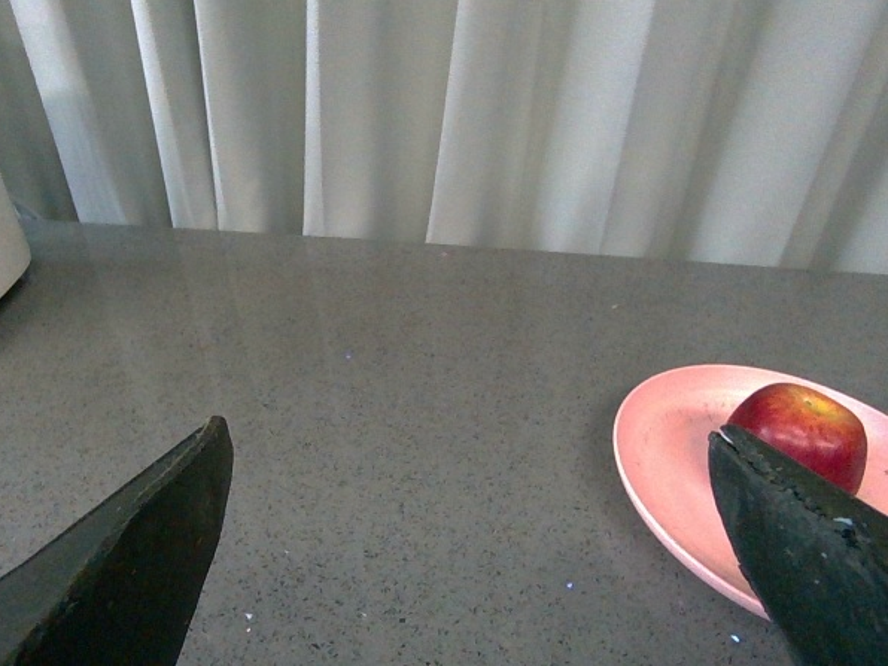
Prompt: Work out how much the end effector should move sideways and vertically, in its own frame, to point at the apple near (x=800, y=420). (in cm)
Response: 22.7 right / 16.3 down

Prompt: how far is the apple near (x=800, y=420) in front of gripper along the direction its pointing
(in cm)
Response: 19.9

